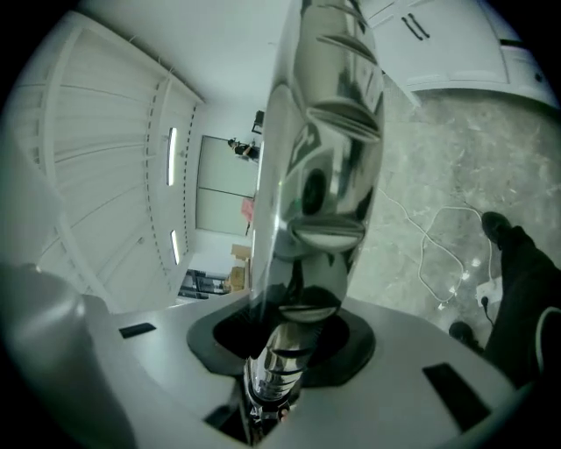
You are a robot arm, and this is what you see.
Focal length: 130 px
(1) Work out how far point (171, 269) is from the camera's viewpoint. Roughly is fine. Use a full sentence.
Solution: Point (171, 269) lies at roughly 3363 millimeters from the camera.
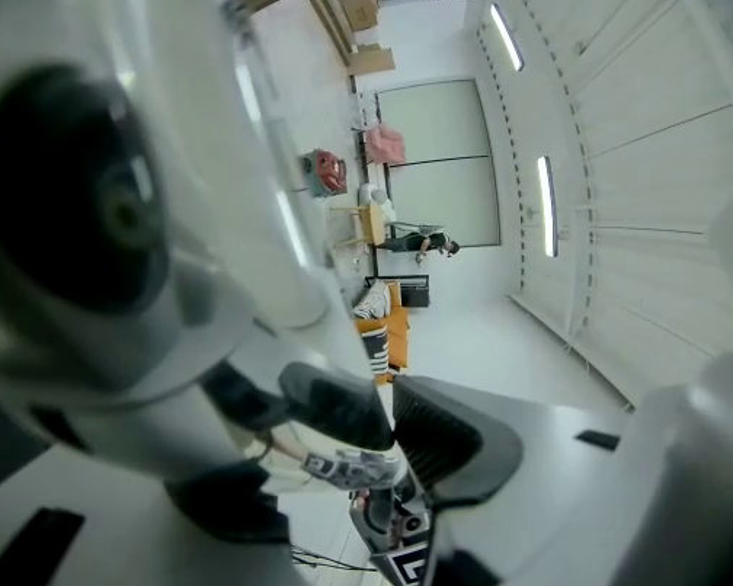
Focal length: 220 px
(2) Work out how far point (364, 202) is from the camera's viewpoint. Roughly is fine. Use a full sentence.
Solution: Point (364, 202) lies at roughly 3457 millimeters from the camera.
